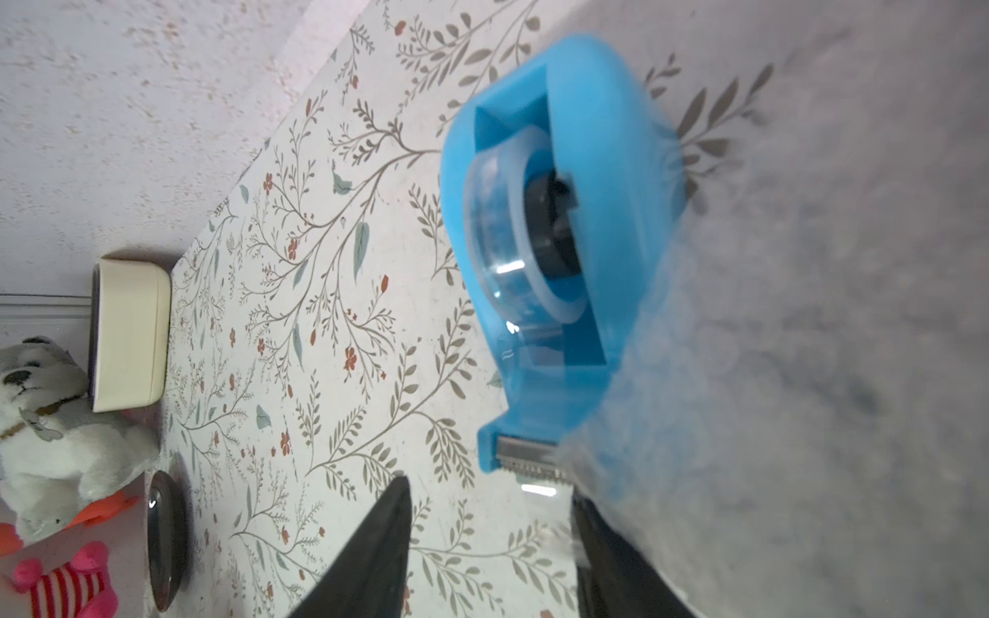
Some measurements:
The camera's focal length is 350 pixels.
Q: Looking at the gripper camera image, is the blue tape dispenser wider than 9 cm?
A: No.
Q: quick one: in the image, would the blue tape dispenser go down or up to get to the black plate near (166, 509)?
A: Down.
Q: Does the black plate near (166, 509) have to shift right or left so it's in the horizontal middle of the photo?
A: Right.
